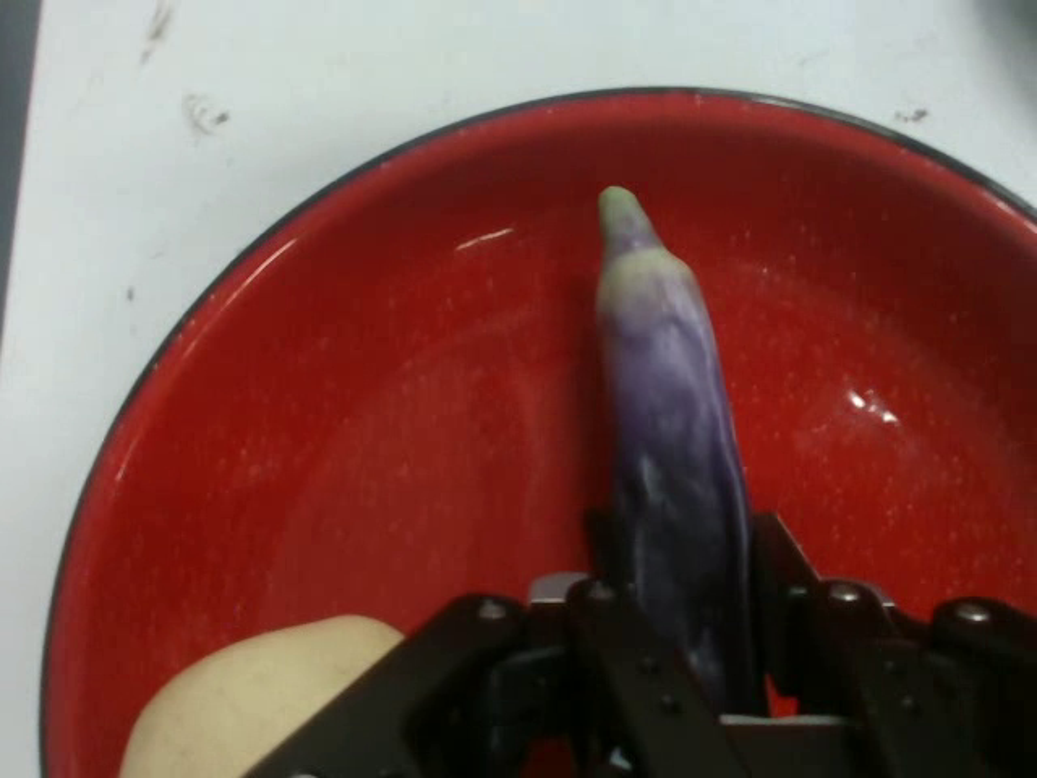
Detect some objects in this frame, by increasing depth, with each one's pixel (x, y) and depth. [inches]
beige potato: [227, 709], 6.9 in
red bowl: [389, 406], 9.4 in

